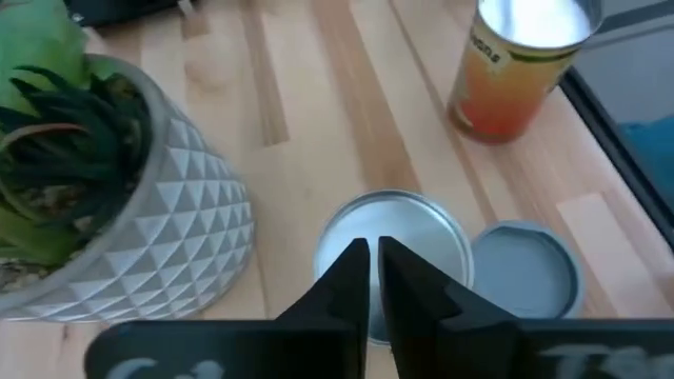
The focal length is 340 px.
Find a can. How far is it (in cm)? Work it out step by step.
Pixel: (528, 36)
Endpoints: (464, 49), (559, 76)
Span in the image = sqrt((559 - 464)^2 + (76 - 49)^2) = 99 px
Actual span: about 5.9 cm
Depth = focal length * actual span / span in the image = 340 * 5.9 / 99 = 20.3 cm
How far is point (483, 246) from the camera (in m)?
0.21
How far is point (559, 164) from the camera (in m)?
0.26
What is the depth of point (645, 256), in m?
0.23
